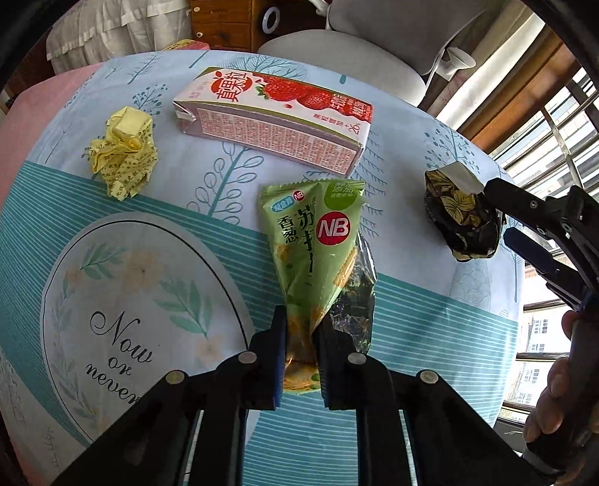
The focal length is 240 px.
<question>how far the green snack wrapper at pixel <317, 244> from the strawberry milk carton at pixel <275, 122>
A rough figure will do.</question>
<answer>76 mm</answer>
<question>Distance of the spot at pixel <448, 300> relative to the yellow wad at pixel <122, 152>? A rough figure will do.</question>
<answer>251 mm</answer>
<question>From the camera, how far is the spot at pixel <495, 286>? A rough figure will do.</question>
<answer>153 mm</answer>
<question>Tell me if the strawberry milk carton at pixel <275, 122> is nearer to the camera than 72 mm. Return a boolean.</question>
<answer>false</answer>
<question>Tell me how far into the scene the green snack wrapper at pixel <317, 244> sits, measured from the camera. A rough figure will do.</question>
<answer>104 mm</answer>
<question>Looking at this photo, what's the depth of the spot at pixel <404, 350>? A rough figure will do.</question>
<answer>126 mm</answer>
